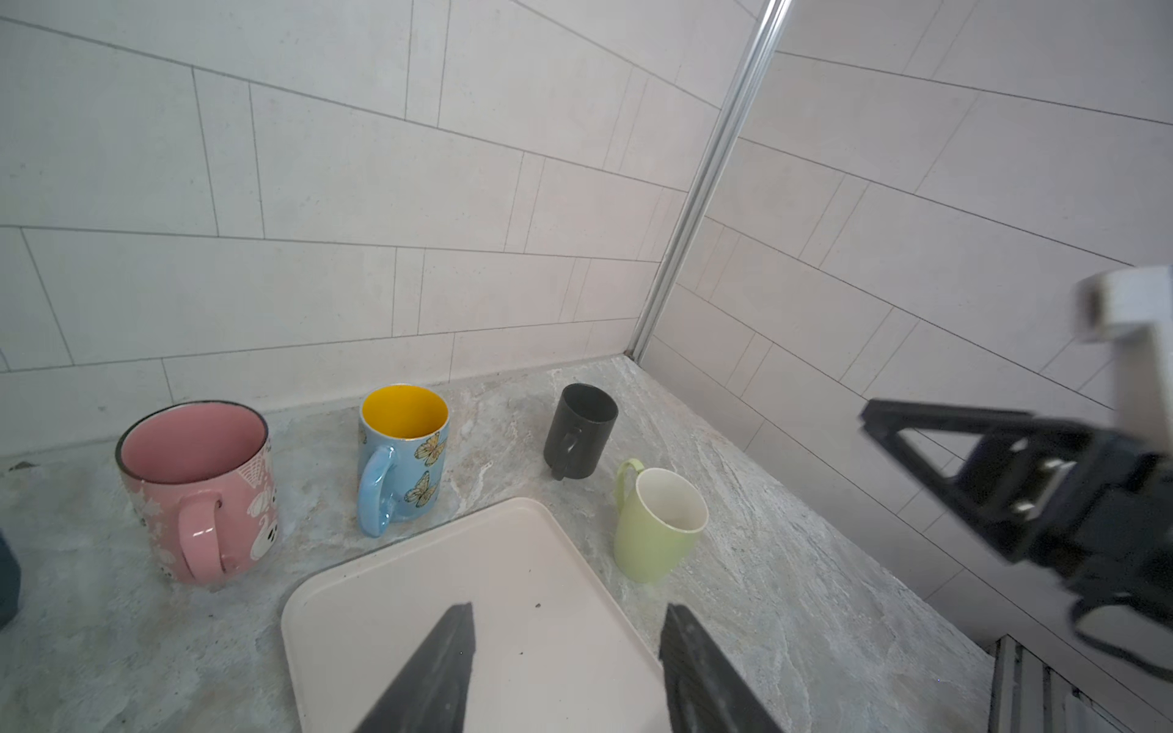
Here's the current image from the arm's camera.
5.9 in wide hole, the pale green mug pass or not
yes
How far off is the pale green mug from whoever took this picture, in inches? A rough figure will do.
16
